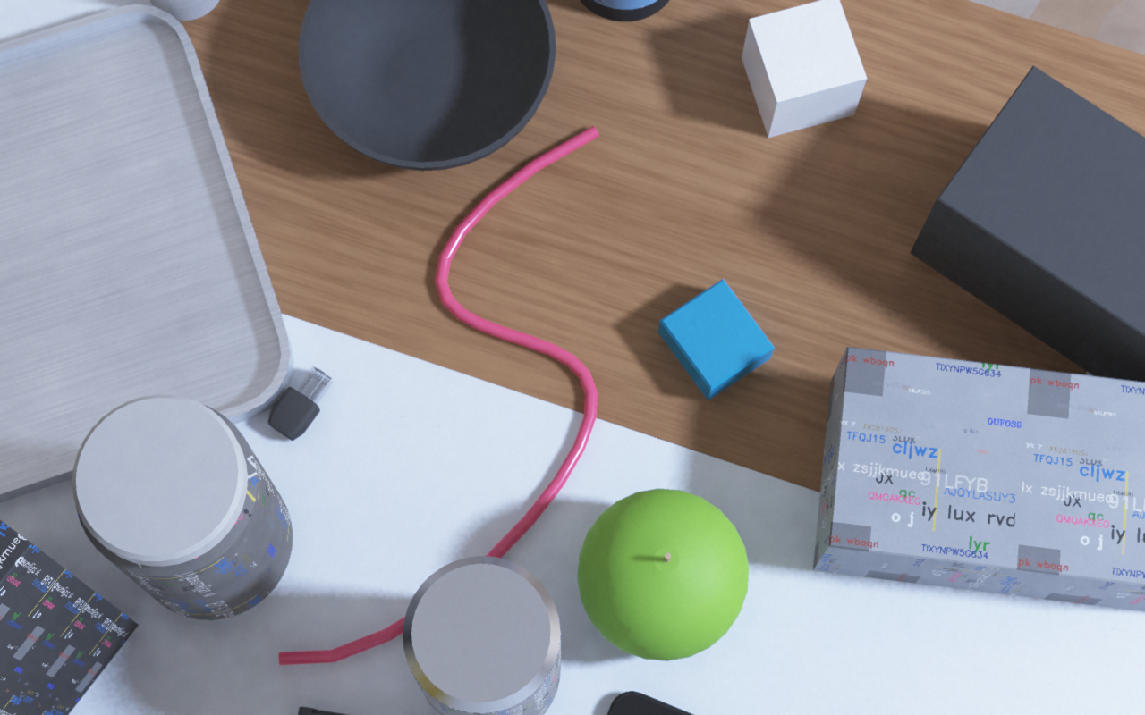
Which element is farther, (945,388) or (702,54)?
(702,54)

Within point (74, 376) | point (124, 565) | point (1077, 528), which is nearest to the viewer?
point (124, 565)

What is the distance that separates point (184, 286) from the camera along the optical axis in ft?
3.36

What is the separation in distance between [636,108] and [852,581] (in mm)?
264

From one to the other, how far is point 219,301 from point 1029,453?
1.307 feet

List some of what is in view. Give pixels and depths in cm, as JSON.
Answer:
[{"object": "can", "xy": [484, 639], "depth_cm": 85.7}, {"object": "jar", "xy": [182, 507], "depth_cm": 84.8}]

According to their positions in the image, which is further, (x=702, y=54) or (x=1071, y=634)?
(x=702, y=54)

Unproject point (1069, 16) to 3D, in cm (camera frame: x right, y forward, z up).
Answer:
(41.5, 171.9, 28.5)

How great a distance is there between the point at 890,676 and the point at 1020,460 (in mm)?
122

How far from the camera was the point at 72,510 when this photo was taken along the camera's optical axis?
996mm

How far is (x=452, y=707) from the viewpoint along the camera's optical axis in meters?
0.85

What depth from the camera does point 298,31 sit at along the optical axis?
106.5cm

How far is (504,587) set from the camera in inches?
33.99

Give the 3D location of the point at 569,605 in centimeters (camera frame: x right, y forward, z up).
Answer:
(-0.2, 98.4, -11.9)

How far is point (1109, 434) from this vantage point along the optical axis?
94.3 cm

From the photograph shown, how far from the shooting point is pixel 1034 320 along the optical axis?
1.00 metres

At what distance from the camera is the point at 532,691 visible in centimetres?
85.5

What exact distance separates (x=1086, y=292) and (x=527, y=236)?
275 millimetres
